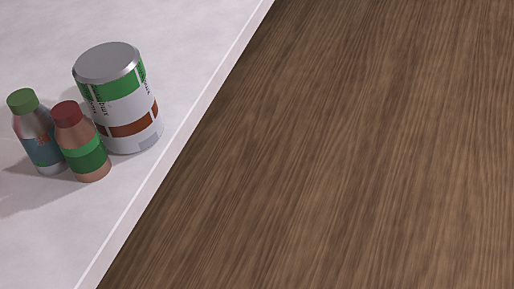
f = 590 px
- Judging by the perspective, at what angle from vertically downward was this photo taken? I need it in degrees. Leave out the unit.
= 47
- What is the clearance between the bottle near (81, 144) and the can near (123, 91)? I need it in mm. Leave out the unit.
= 7
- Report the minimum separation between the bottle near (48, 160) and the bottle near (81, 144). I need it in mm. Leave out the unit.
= 9
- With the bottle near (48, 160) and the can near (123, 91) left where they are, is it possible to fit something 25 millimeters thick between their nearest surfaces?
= Yes.
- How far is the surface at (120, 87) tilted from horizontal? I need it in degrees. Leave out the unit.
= 90
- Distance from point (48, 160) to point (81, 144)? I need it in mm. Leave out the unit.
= 65
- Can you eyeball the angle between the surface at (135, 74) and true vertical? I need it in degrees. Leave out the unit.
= 0
